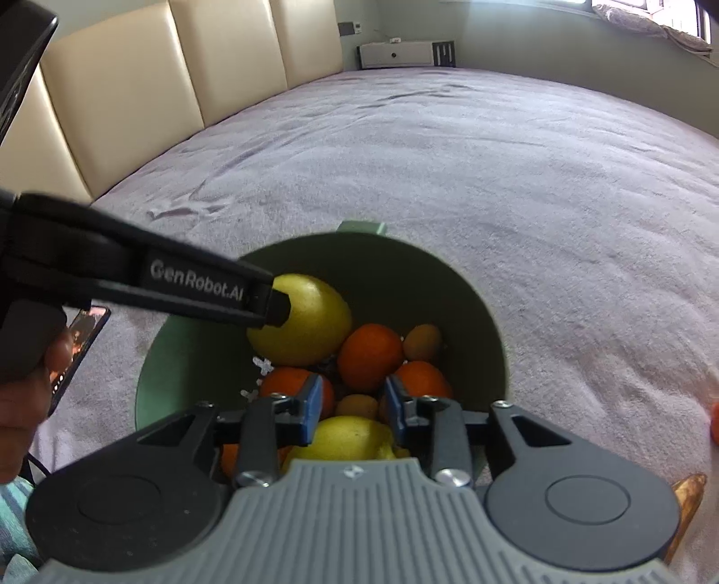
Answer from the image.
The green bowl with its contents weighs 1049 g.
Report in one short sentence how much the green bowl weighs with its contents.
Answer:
The green bowl and its contents weigh 1049 g.
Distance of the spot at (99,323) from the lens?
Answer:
31.5 centimetres
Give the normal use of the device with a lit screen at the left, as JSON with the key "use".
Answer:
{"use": "making calls, sending messages and running apps"}
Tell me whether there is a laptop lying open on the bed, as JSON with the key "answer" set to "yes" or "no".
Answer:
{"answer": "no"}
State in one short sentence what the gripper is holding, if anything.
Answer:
The gripper doesn't appear to be holding anything.
